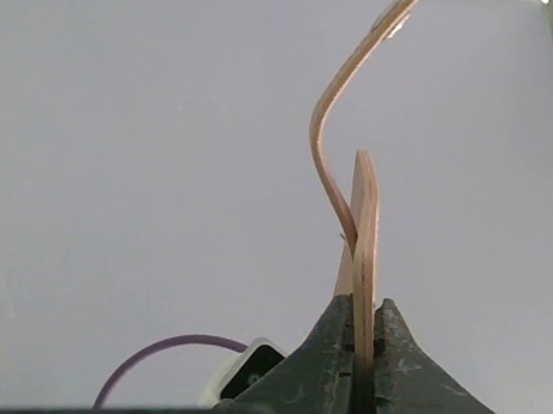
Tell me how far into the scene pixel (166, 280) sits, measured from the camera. I'd say 769 mm.
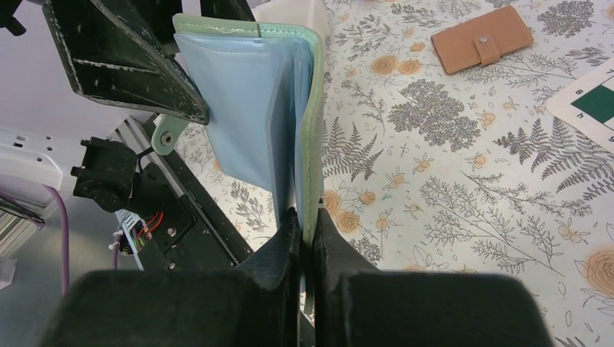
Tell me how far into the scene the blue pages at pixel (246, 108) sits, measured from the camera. I'd say 157 mm.
